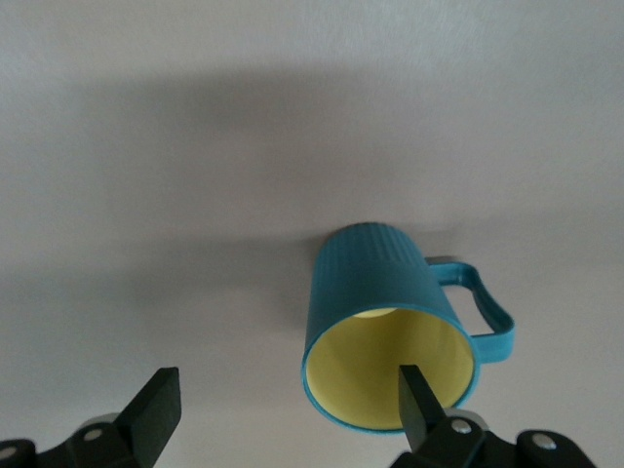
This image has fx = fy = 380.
What's the camera's distance to the spot at (158, 147)?
(a) 45.3cm
(b) 90.6cm
(c) 181.5cm
(d) 22.6cm
Answer:
d
Looking at this photo, what's the depth of the cup at (390, 332)?
(a) 25.2cm
(b) 40.4cm
Answer:
a
Range to the spot at (514, 317)?
(a) 14.7cm
(b) 27.2cm
Answer:
b
Quick one: depth of the spot at (383, 159)?
(a) 32.7cm
(b) 10.8cm
(c) 15.7cm
(d) 22.6cm
Answer:
d
Could you estimate how far the spot at (290, 318) is from the camera?
(a) 27.5cm
(b) 43.1cm
(c) 67.3cm
Answer:
a
What's nearer the camera in this picture, the spot at (52, 47) or the spot at (16, 188)?
(a) the spot at (16, 188)
(b) the spot at (52, 47)
Answer:
b
